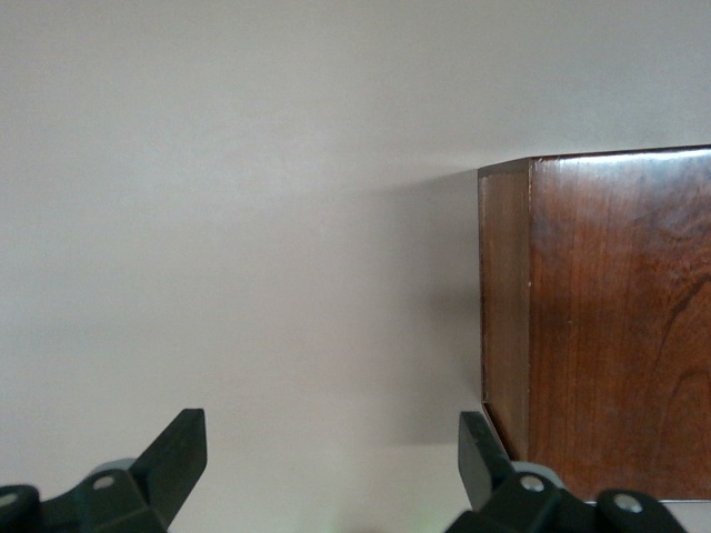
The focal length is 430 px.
At what distance from the camera does the point at (116, 433) appear?
A: 1.35 m
B: 0.69 m
B
Give the depth of the point at (29, 214) relative to the camera.
A: 0.40 m
B: 0.63 m
C: 1.00 m
B
Camera distance of the point at (208, 184)?
A: 0.61 m
B: 0.38 m
A
What is the distance between the camera and the point at (466, 442)?
A: 0.25 m
B: 0.14 m
B
Quick one: depth of the point at (23, 134)?
A: 0.18 m
B: 0.61 m
C: 0.33 m
D: 1.12 m
B
